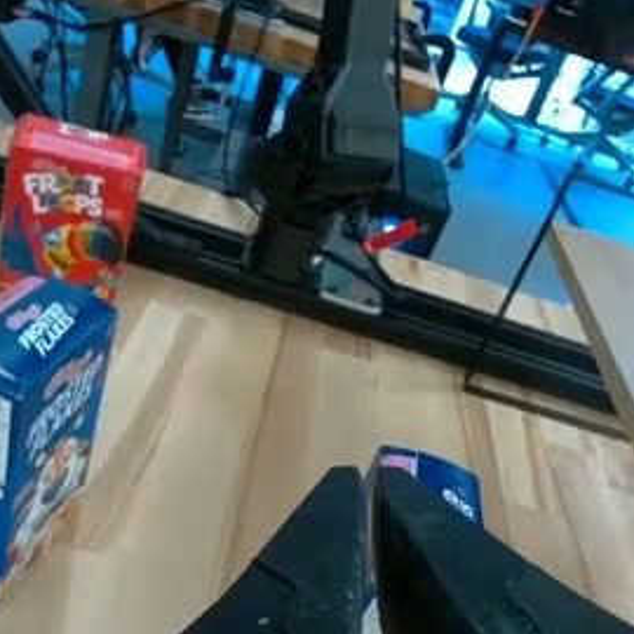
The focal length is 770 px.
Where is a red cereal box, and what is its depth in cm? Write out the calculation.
Position in the image: (76, 167)
Opposite edges: (4, 200), (132, 226)
Apparent size = √((132 − 4)² + (226 − 200)²) = 131 px
Real size ≈ 7.4 cm
Distance from the camera = focal length × real size ÷ apparent size = 770 × 7.4 ÷ 131 = 43.5 cm
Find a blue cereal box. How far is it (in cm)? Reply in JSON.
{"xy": [15, 362], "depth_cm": 26.6}
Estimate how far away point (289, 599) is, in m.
0.067
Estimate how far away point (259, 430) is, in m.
0.476
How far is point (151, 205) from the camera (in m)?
0.645
